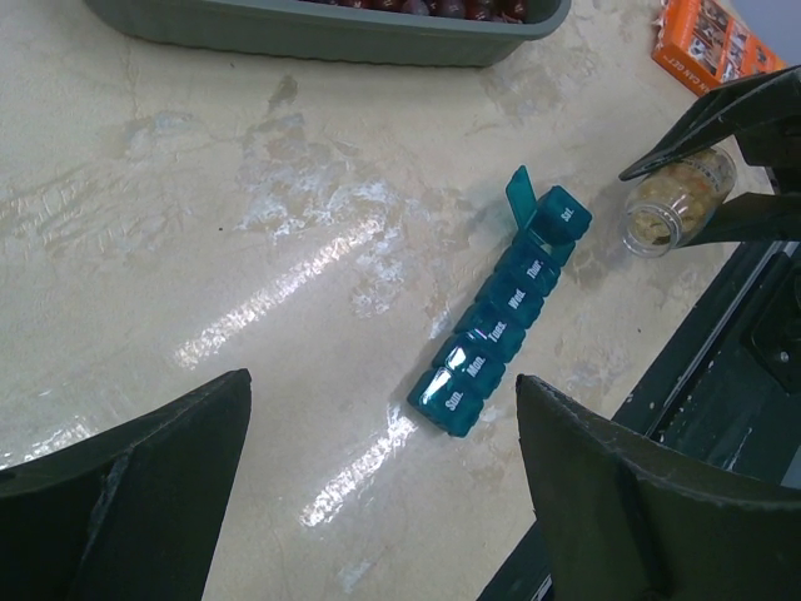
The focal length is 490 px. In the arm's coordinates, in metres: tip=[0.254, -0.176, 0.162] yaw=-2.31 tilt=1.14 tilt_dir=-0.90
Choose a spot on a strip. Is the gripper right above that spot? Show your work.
Strip: pixel (499, 318)
Spot straight below the gripper: (307, 412)
Error right in the picture ~ 0.120 m
Error up in the picture ~ 0.062 m
Picture right, in the arm's axes = (cos(yaw), sin(yaw)) = (cos(-2.31), sin(-2.31)) = (-0.674, -0.739)
Picture up, in the arm's axes = (-sin(yaw), cos(yaw)) = (0.739, -0.674)
Move = error right * picture right + error up * picture up = 0.120 * (-0.674, -0.739) + 0.062 * (0.739, -0.674) = (-0.035, -0.130) m
Target = tip + move = (0.254, -0.176) + (-0.035, -0.130) = (0.219, -0.306) m
Length of the move = sqrt((-0.035)**2 + (-0.130)**2) = 0.135 m
Lined up (within 0.02 m)? 0.135 >= 0.02, so no
